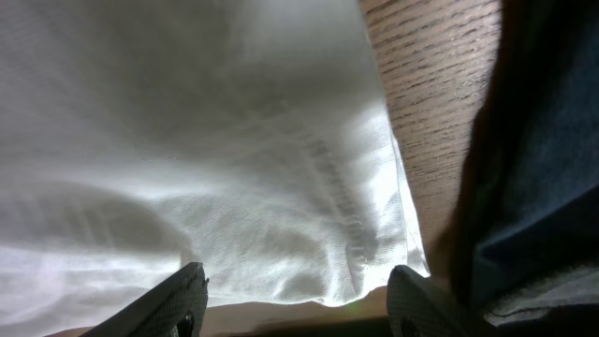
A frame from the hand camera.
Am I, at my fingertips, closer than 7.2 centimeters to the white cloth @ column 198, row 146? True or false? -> true
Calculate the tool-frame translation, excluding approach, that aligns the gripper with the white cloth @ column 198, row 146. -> left: 2.6 centimeters; up: 4.2 centimeters
